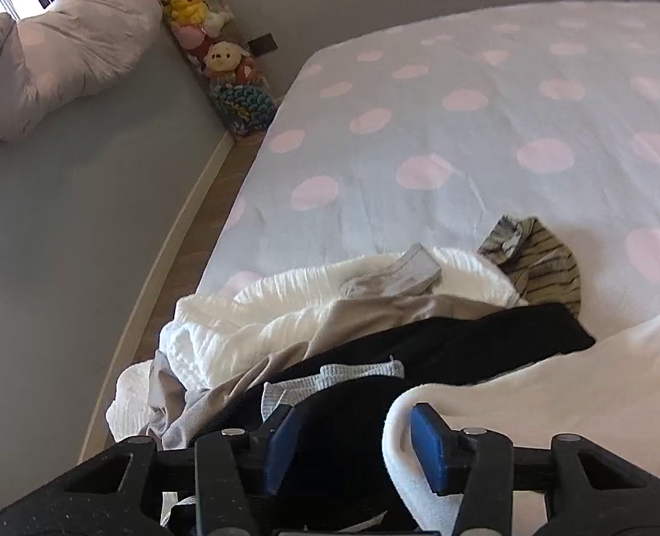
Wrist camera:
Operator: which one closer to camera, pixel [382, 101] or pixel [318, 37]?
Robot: That's pixel [382, 101].
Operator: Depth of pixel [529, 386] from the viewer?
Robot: 22.6 cm from the camera.
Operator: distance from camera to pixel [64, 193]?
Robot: 110.2 cm from the camera.
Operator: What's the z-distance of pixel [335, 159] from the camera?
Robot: I'd estimate 61.8 cm.
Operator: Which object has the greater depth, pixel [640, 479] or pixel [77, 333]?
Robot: Pixel [77, 333] is farther.
